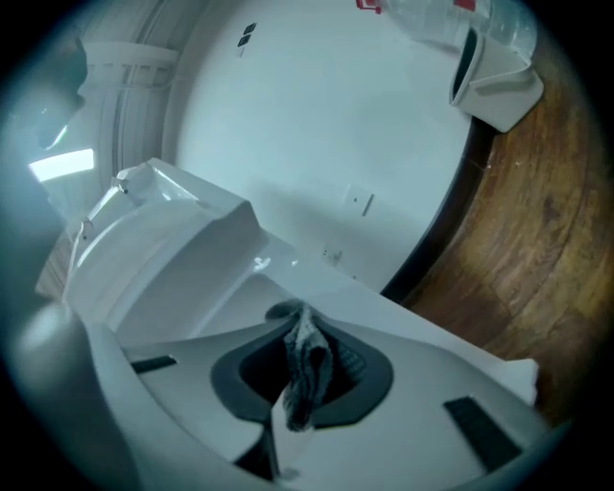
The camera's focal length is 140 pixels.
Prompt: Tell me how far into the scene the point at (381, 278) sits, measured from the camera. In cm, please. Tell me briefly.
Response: I'd say 59.7 centimeters.

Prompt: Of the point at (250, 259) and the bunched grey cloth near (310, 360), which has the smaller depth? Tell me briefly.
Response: It's the bunched grey cloth near (310, 360).

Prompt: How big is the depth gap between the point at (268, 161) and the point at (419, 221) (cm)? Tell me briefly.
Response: Looks like 24.0 centimeters.

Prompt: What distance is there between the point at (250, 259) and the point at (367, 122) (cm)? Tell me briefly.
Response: About 62.4 centimeters, straight-line.

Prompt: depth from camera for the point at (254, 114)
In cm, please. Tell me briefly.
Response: The point at (254, 114) sits about 64.4 centimeters away.

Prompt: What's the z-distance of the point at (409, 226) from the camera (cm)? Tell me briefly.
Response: Somewhere near 47.6 centimeters.

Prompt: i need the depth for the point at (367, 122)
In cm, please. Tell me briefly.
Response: It's 43.1 centimeters away.

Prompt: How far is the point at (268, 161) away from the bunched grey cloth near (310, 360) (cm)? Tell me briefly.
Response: That's roughly 81.5 centimeters.

